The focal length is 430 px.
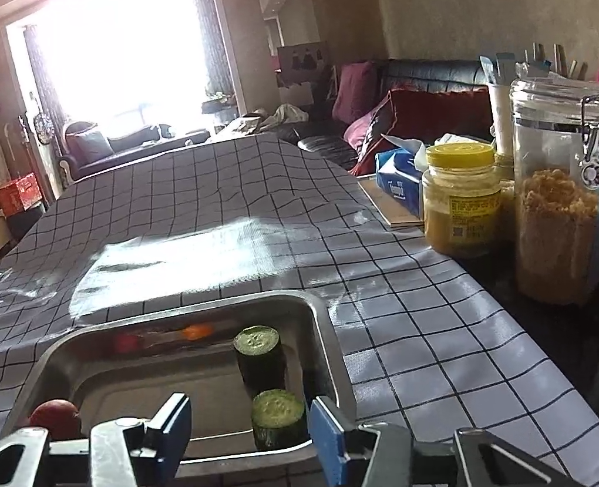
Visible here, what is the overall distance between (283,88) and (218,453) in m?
4.121

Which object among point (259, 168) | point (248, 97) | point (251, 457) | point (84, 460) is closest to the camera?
point (84, 460)

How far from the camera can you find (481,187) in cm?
40.8

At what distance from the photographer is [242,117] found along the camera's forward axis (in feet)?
12.625

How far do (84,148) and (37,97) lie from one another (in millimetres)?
777

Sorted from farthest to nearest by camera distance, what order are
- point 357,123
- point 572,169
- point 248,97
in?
point 248,97
point 357,123
point 572,169

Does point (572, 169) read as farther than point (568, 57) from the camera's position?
No

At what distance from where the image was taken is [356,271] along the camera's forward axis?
0.441 metres

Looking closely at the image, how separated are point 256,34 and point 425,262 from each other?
12.759 ft

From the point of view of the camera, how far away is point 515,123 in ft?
1.062

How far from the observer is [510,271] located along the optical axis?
40.0 cm

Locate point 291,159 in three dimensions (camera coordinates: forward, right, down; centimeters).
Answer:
(76.6, -1.2, -14.9)

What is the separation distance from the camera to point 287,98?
4037 mm

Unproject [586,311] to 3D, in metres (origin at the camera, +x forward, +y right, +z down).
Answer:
(0.324, 0.256, 0.050)

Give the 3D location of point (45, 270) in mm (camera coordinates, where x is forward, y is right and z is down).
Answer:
(613, -402, 34)

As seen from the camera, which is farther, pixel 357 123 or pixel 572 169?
pixel 357 123

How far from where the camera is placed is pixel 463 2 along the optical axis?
2025mm

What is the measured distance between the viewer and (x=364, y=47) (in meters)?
3.716

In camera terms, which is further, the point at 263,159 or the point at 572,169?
the point at 263,159

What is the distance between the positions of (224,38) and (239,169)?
350.0 cm

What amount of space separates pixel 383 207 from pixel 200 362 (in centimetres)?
35.0

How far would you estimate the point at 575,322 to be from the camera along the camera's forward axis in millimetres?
315

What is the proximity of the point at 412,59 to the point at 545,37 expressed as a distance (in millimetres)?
1316
